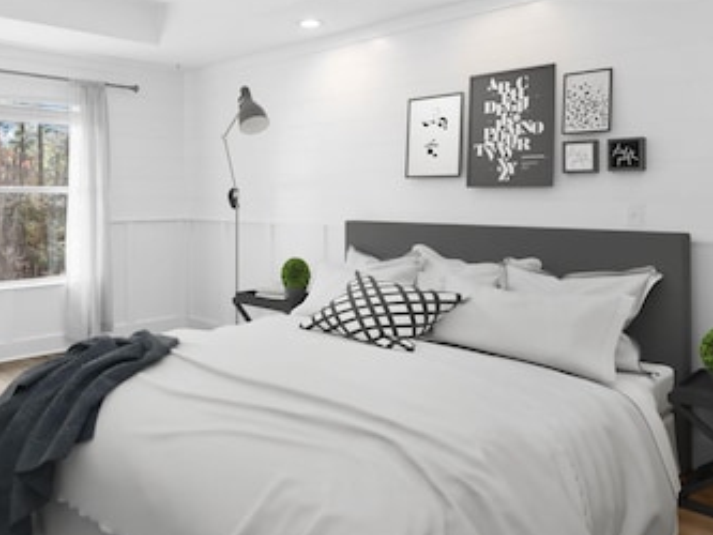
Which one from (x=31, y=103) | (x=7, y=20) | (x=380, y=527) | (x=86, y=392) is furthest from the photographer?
(x=31, y=103)

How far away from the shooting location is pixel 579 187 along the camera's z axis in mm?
3933

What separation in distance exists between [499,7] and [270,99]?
2.02 m

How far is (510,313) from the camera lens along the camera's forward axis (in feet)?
11.0

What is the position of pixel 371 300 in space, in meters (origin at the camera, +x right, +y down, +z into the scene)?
(0.06, 0.15, 3.51)

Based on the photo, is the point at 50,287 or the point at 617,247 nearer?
the point at 617,247

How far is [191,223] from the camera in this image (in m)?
6.30

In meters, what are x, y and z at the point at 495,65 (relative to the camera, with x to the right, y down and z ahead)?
(0.79, -1.18, 4.19)

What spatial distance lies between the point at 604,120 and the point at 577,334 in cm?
125

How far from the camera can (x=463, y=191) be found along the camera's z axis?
14.4ft

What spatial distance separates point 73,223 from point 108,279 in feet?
1.73

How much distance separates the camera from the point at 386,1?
418 cm

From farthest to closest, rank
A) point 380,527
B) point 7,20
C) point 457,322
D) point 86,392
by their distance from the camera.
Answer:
point 7,20
point 457,322
point 86,392
point 380,527

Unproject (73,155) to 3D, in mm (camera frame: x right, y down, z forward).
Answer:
(-2237, -885, 5419)

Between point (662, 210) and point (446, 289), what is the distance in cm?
110

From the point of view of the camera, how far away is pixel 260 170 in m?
5.63

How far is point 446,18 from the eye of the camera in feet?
14.3

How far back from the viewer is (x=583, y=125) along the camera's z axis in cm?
386

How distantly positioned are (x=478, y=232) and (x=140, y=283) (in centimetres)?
315

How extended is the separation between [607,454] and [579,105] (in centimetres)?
199

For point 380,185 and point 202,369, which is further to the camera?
point 380,185

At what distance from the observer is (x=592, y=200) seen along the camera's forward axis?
3891 millimetres

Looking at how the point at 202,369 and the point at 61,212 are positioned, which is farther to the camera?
the point at 61,212
